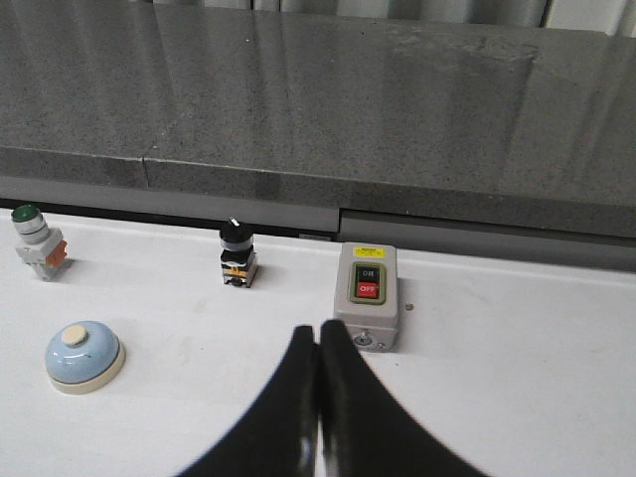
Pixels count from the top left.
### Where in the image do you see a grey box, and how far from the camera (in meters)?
<368, 296>, 0.45 m

